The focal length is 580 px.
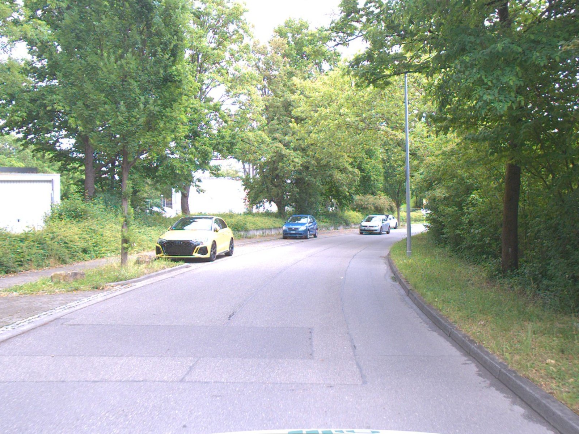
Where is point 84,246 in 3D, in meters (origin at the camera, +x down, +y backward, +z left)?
(0.89, -18.88, 6.56)

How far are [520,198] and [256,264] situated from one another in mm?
8534

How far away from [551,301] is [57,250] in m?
13.4

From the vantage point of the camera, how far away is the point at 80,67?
14.1m

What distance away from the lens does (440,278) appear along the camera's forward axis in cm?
1221

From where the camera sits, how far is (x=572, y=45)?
6165 mm

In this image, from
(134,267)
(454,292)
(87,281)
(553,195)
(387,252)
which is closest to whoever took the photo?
(454,292)

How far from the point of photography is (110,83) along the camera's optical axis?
45.0 ft

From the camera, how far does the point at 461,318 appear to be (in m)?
8.00

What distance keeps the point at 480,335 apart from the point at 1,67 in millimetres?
14185

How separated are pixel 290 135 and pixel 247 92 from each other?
29.9ft

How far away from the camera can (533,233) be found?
434 inches

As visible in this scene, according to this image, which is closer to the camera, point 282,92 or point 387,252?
point 387,252

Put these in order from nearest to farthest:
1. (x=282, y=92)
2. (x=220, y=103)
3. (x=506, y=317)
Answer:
1. (x=506, y=317)
2. (x=220, y=103)
3. (x=282, y=92)

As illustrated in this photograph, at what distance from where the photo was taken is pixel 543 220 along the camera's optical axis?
10.8m

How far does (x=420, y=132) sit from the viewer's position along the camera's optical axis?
22.9m

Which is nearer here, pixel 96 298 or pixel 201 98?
pixel 96 298

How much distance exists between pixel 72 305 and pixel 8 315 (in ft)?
3.69

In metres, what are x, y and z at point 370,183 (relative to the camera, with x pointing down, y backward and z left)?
(-3.00, -54.02, -7.50)

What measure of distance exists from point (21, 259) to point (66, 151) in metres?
20.4

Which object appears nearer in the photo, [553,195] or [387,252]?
[553,195]

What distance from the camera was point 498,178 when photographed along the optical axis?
13.4 metres

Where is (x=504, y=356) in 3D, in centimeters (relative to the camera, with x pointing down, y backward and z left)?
(138, -600, -222)
